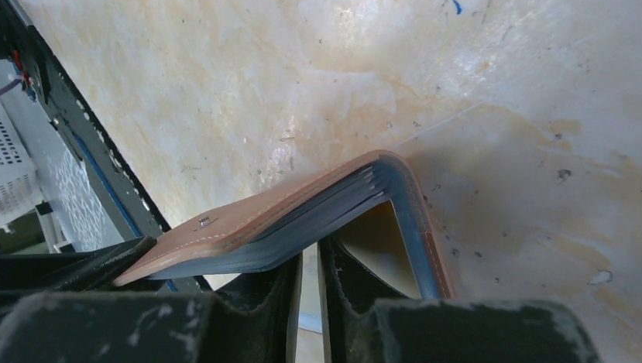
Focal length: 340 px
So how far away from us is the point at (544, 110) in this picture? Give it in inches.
approx. 3.4 in

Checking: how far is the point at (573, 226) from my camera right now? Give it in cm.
approx. 9.0 cm

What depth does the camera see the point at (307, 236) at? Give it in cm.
approx. 9.9 cm

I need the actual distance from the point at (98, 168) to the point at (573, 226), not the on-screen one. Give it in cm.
approx. 43.8 cm

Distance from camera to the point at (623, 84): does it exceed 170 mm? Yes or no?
no

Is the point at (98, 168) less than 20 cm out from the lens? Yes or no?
no

